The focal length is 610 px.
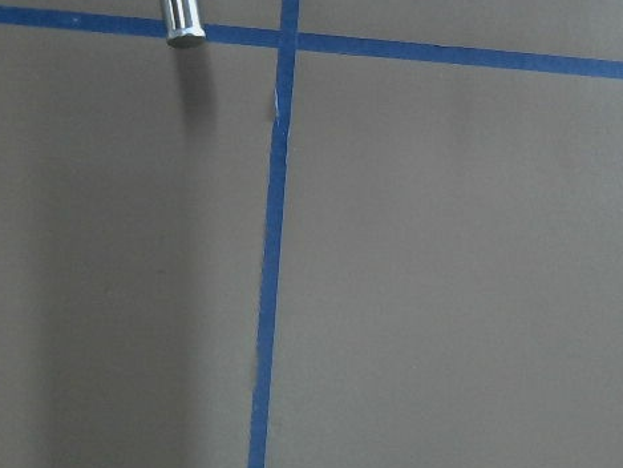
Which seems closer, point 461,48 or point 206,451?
point 461,48

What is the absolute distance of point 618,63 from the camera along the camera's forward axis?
351 mm

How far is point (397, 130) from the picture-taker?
355mm

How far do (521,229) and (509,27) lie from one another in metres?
0.119

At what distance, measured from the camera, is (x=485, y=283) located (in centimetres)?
36.5

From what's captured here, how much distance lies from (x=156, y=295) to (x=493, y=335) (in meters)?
0.202

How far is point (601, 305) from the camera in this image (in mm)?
367

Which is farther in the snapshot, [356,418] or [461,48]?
[356,418]

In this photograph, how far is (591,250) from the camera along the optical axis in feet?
1.192

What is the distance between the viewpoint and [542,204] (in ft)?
1.182

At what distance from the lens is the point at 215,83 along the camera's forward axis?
352 mm

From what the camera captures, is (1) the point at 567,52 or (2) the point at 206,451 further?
(2) the point at 206,451

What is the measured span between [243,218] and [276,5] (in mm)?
123

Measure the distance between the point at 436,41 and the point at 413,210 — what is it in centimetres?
9.9

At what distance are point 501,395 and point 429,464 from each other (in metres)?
0.061

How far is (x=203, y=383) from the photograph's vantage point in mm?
372

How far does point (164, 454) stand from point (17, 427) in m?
0.086

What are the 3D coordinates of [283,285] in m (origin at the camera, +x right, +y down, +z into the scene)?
(-0.016, 0.030, 0.365)

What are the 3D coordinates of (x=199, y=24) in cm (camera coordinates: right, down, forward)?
(-5.3, -10.0, 29.3)

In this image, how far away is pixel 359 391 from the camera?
0.372m

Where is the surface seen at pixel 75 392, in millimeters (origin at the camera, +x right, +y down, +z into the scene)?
(-138, 92, 372)
